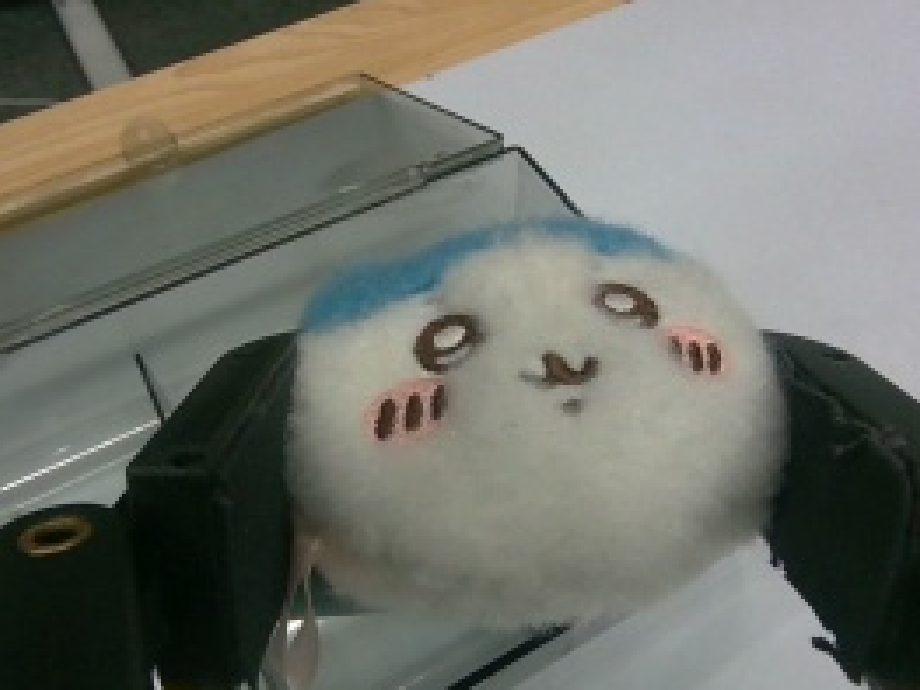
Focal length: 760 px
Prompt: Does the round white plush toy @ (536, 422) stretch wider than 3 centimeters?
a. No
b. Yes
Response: b

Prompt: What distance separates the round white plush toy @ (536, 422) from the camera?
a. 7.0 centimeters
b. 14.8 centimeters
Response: a

